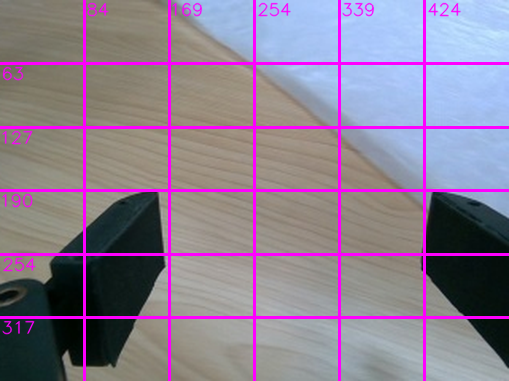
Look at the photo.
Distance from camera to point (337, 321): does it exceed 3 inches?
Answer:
Yes
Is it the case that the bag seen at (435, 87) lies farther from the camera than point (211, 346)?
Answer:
Yes
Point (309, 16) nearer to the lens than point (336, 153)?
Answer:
No
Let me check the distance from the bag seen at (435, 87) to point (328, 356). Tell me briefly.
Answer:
Straight line: 7.6 inches.
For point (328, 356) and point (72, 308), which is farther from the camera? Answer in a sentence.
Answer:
Point (328, 356) is the farther one.
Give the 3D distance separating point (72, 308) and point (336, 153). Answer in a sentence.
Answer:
I'd say 6.7 inches.
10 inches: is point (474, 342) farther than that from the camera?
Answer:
No
